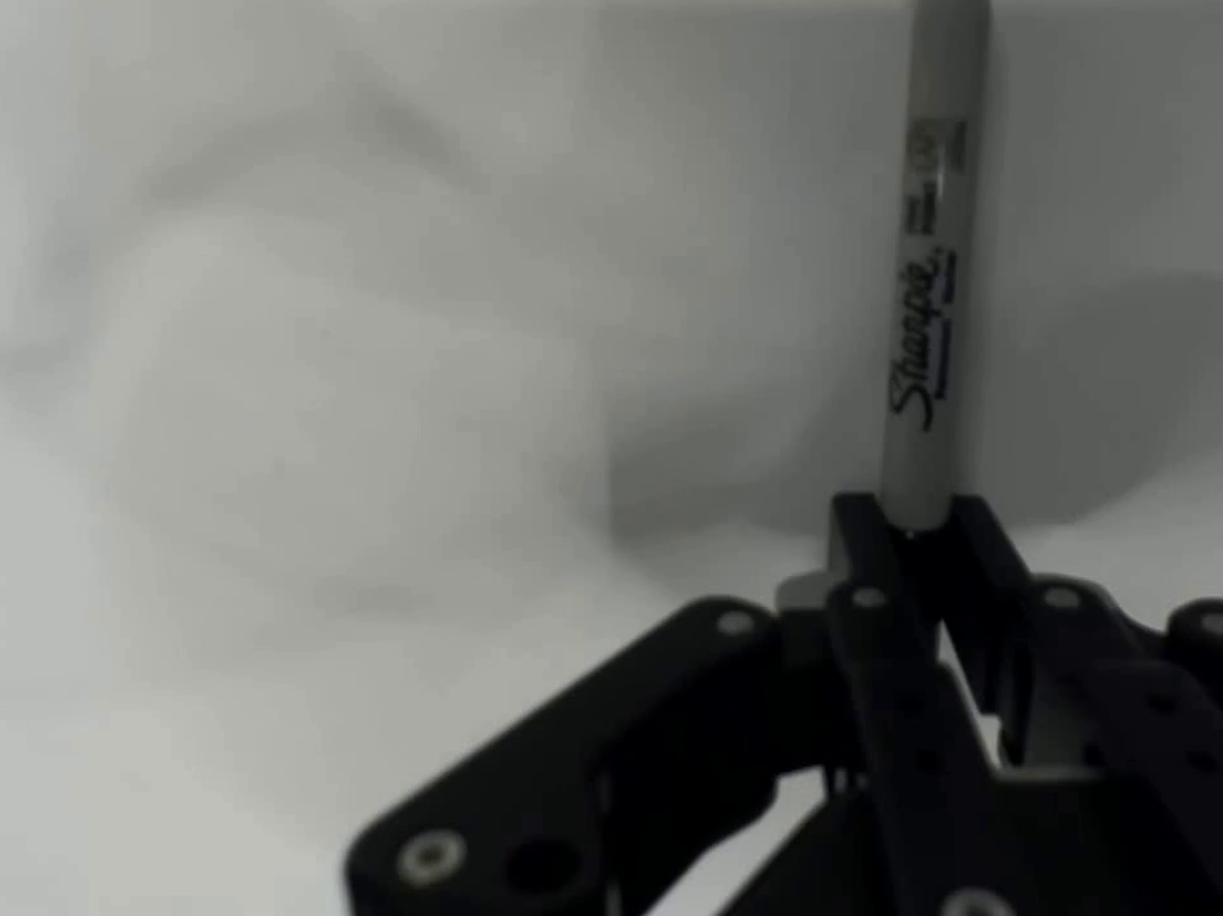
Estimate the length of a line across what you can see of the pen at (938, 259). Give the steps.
True size ≈ 1.2 cm
Endpoints: (897, 257), (970, 262)
Apparent size = √((970 - 897)² + (262 - 257)²) = 73 px
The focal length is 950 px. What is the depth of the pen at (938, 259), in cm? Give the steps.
Distance from the camera = focal length · true size / apparent size = 950 · 1.2 / 73 = 15.6 cm
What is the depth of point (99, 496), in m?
0.174
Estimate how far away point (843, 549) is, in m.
0.150
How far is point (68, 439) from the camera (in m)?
0.170
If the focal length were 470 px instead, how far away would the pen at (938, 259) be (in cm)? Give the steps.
Distance from the camera = focal length · true size / apparent size = 470 · 1.2 / 73 = 7.7 cm
